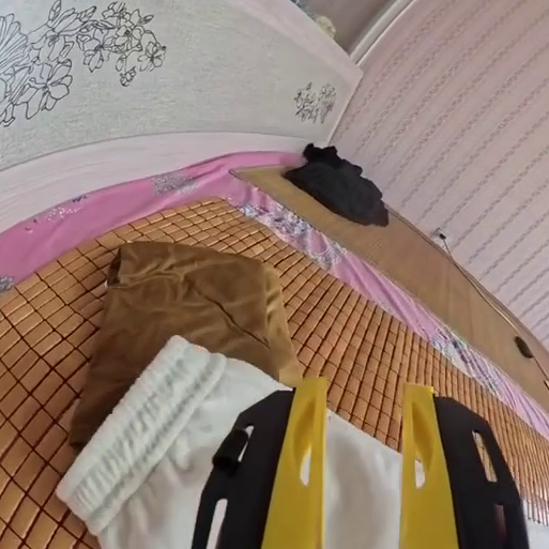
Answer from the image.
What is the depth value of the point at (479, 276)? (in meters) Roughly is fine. Around 1.55 m
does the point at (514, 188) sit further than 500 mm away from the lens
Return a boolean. True
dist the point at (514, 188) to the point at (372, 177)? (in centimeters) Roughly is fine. Around 79 cm
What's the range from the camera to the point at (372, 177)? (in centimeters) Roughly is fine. Around 168 cm
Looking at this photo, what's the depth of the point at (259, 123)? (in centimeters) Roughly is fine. Around 105 cm
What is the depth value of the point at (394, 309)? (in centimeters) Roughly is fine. Around 75 cm
